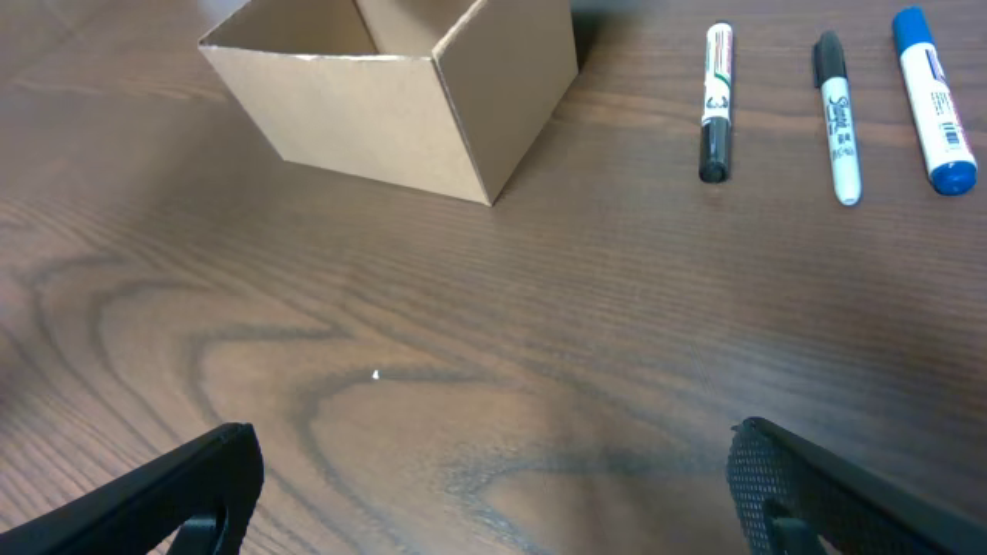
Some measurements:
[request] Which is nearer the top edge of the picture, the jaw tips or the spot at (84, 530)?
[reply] the jaw tips
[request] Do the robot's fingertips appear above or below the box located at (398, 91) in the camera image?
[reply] below
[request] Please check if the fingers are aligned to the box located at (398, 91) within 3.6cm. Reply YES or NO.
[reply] NO
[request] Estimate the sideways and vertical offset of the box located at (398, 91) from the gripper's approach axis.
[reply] left: 4.6cm / up: 5.1cm
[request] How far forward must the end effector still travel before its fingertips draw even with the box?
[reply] 19.2cm
